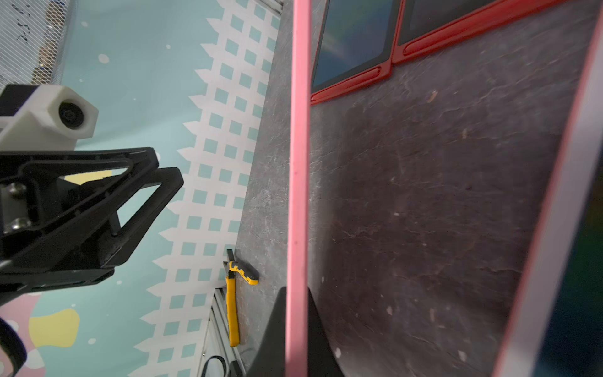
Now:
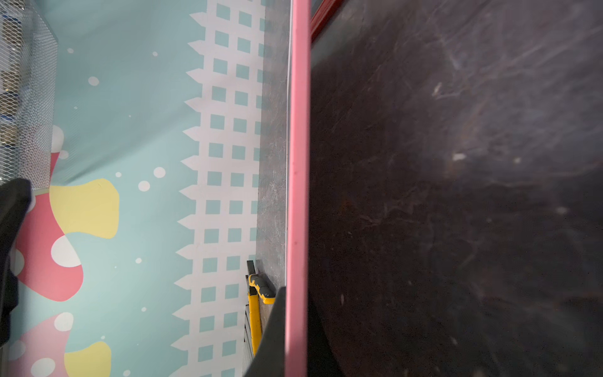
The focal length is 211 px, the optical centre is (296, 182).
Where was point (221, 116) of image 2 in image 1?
[220, 116]
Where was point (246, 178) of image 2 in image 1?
[234, 176]
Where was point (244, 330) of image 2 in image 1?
[211, 311]
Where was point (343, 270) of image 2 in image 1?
[326, 261]
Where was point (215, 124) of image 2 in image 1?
[214, 122]
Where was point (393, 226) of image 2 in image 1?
[361, 240]
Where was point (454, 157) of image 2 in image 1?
[394, 214]
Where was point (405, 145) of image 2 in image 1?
[374, 199]
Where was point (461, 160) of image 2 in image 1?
[396, 216]
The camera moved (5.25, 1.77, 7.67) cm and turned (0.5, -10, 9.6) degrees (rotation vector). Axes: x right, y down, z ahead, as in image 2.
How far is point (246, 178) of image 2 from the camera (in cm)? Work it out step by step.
Same point in image 1: (234, 176)
Lens distortion: small
Without the rotation = (234, 176) rotated by (-0.5, 10, -9.6) degrees = (272, 185)
Parallax in x = 272 - 246 = 26 px
Pixels from centre = 272 - 296 = -24 px
Depth = (focal length * move right - pixels from centre * move ahead) / parallax = (211 * 5.25 - (-24) * 7.67) / 26 = (1107.75 - (-184.08)) / 26 = 1291.83 / 26 = 49.7 cm
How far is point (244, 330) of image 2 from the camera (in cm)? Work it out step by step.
Same point in image 1: (211, 311)
Lens distortion: small, but non-square pixels can throw off triangulation
Depth: about 49.8 cm
